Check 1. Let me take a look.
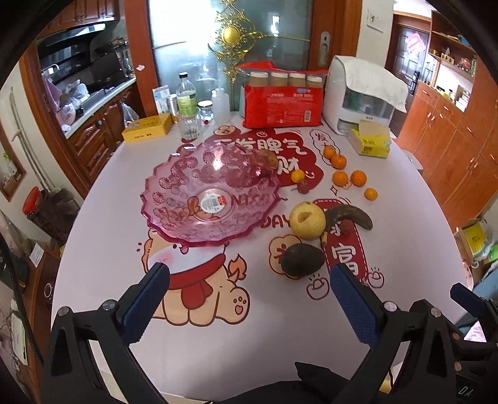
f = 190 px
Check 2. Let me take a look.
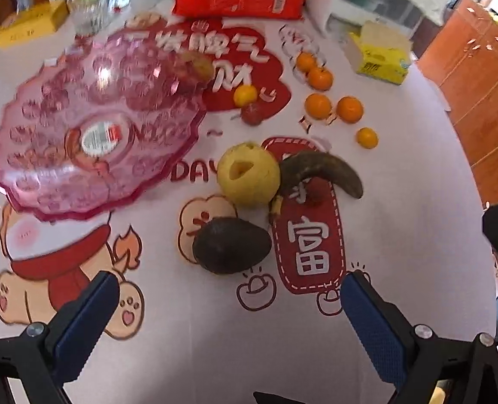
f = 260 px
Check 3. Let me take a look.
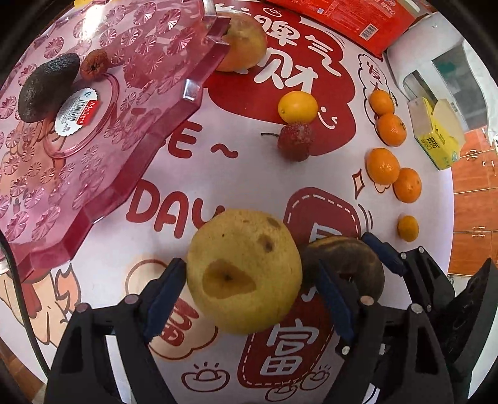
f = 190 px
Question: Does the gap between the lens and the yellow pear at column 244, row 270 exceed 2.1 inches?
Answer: Yes.

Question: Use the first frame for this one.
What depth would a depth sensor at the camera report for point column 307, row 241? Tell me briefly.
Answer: Maybe 14.1 inches.

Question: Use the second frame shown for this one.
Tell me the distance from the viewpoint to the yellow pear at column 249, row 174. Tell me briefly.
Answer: Around 10.4 inches.

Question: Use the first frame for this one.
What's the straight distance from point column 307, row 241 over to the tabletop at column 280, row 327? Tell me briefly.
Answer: I get 6.7 inches.

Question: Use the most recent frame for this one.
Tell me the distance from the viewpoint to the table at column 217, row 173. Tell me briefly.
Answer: Estimated at 5.5 inches.

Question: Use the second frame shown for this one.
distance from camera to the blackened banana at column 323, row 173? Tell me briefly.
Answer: It's roughly 12.9 inches from the lens.

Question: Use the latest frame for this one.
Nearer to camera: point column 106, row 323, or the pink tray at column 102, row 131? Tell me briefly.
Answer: The nearer one is point column 106, row 323.

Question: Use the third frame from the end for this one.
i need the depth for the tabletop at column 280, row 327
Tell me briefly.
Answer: Looks like 10.4 inches.

